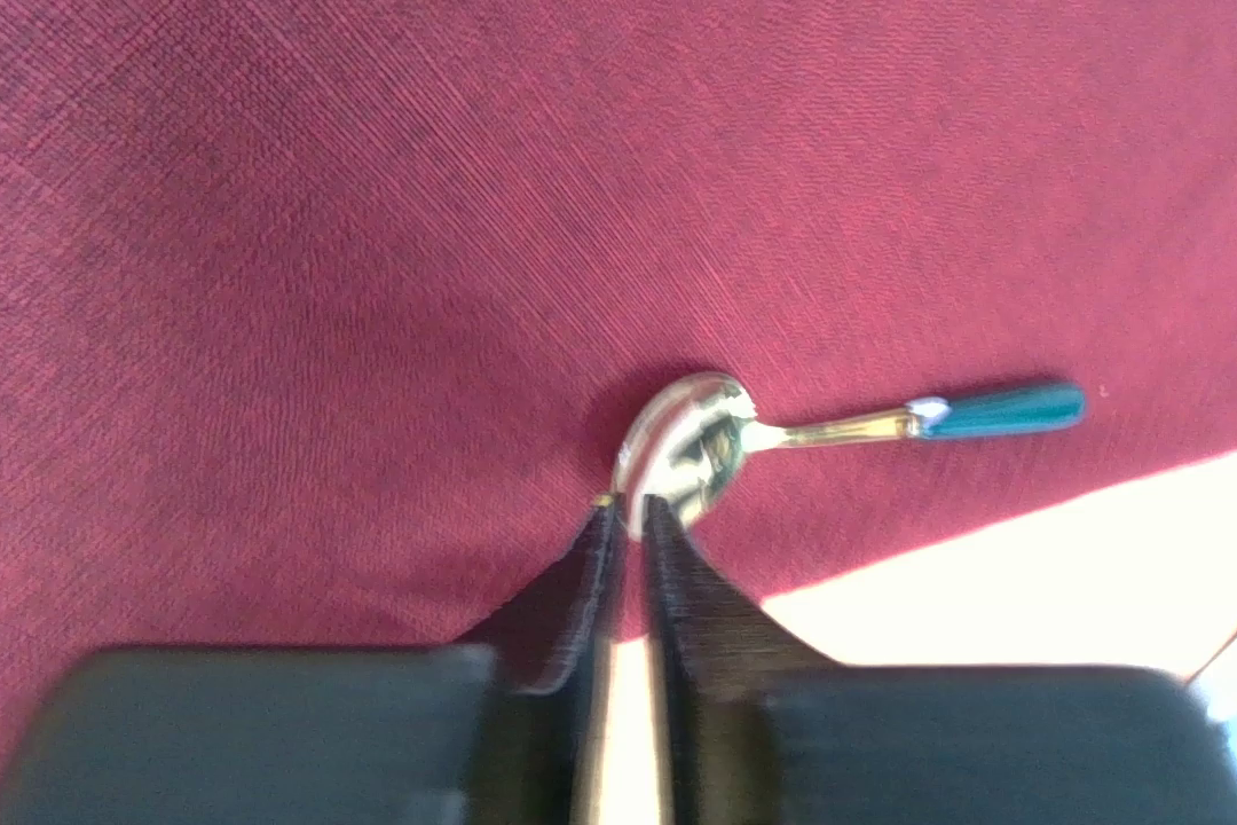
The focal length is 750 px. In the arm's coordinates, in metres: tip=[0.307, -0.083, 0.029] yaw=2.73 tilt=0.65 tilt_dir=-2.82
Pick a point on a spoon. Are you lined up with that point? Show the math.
Spoon: pixel (788, 430)
Spot straight below the gripper: (581, 462)
Offset right in the picture ≈ 0.060 m
Offset up in the picture ≈ -0.005 m (measured parallel to the ground, though from here the point appears above the landing spot)
Picture right, in the arm's axes = (cos(yaw), sin(yaw)) = (cos(2.73), sin(2.73)) = (-0.916, 0.400)
Picture up, in the arm's axes = (-sin(yaw), cos(yaw)) = (-0.400, -0.916)
Move = offset right · picture right + offset up · picture up = 0.060 · (-0.916, 0.400) + (-0.005) · (-0.400, -0.916) = (-0.053, 0.029) m
Target = tip + move = (0.307, -0.083) + (-0.053, 0.029) = (0.254, -0.054) m
Length of the move = √((-0.053)² + 0.029²) = 0.060 m
Lined up (within 0.02 m)? 0.060 ≥ 0.02, so no
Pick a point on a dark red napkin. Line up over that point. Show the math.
Dark red napkin: pixel (324, 258)
Spot straight below the gripper: (581, 462)
Offset right in the picture ≈ -0.047 m
Offset up in the picture ≈ 0.052 m
Picture right, in the arm's axes = (cos(yaw), sin(yaw)) = (cos(2.73), sin(2.73)) = (-0.916, 0.400)
Picture up, in the arm's axes = (-sin(yaw), cos(yaw)) = (-0.400, -0.916)
Move = offset right · picture right + offset up · picture up = -0.047 · (-0.916, 0.400) + 0.052 · (-0.400, -0.916) = (0.022, -0.066) m
Target = tip + move = (0.307, -0.083) + (0.022, -0.066) = (0.329, -0.149) m
Length of the move = √(0.022² + (-0.066)²) = 0.070 m
Lined up before moving (within 0.02 m)? 0.070 ≥ 0.02, so no
